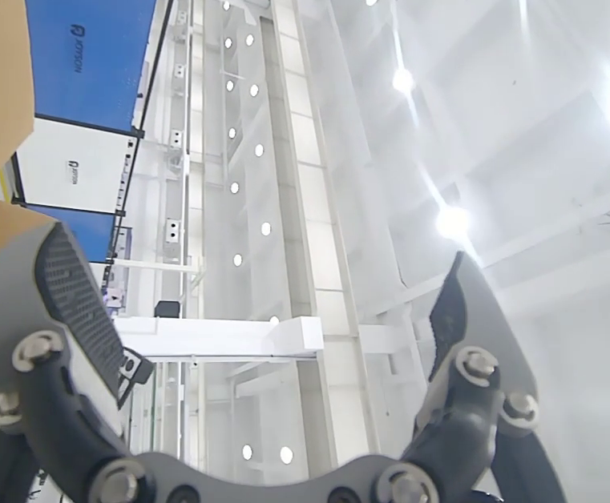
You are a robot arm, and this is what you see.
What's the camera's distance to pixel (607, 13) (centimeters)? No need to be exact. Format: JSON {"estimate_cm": 330}
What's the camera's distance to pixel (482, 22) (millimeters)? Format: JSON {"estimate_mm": 4206}
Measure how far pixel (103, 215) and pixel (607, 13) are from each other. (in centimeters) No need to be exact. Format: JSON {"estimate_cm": 522}
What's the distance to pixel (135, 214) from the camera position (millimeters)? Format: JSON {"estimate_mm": 6667}
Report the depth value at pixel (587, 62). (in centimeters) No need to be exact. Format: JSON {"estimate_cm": 347}
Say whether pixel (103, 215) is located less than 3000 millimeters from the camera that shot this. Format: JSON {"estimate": false}
